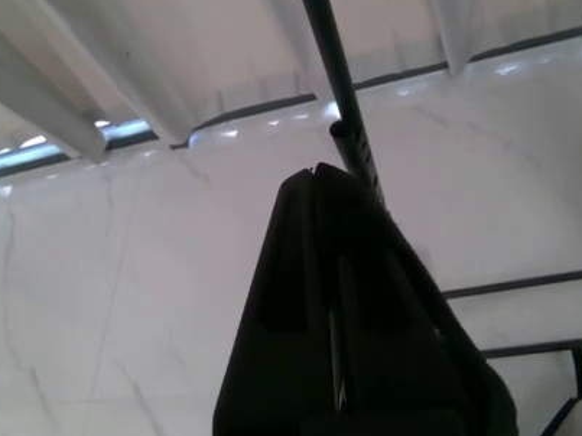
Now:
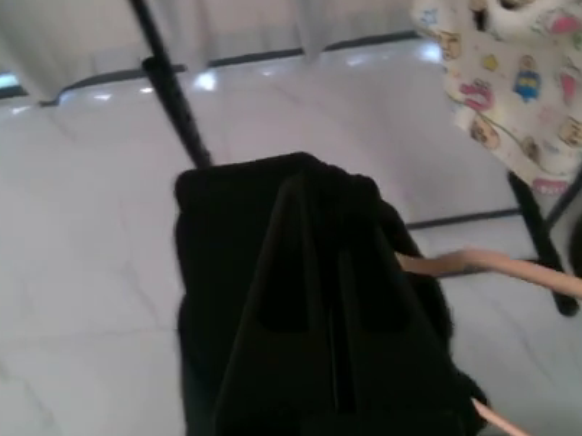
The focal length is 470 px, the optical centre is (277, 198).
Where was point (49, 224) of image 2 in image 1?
[191, 272]
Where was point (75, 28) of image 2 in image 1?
[202, 68]
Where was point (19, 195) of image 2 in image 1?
[159, 242]
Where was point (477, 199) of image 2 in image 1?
out of view
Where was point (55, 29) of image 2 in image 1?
[183, 72]
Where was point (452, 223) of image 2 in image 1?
out of view
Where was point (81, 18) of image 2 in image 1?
[208, 58]
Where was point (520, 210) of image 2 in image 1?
out of view
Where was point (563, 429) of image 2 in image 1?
out of view
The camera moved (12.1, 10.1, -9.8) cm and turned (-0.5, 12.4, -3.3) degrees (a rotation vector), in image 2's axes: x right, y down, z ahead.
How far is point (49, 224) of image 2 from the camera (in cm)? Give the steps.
In image 1: (191, 272)
Lens distortion: small
With the camera's turn undone = (191, 272) rotated by (0.5, -12.4, 3.3) degrees = (76, 264)
Shift in y = 264 − 224 = 40 px
Pixels from centre = 264 − 198 = 66 px
Depth = (focal length × move down − pixels from centre × move ahead) / shift = (470 × 10.1 − 66 × (-9.8)) / 40 = (4747 − (-646.8)) / 40 = 5393.8 / 40 = 134.8 cm
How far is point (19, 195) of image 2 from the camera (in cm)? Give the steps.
In image 1: (159, 242)
Lens distortion: small
With the camera's turn undone = (159, 242) rotated by (0.5, -12.4, 3.3) degrees = (40, 231)
Shift in y = 231 − 195 = 36 px
Pixels from centre = 231 − 198 = 33 px
Depth = (focal length × move down − pixels from centre × move ahead) / shift = (470 × 10.1 − 33 × (-9.8)) / 36 = (4747 − (-323.4)) / 36 = 5070.4 / 36 = 140.8 cm
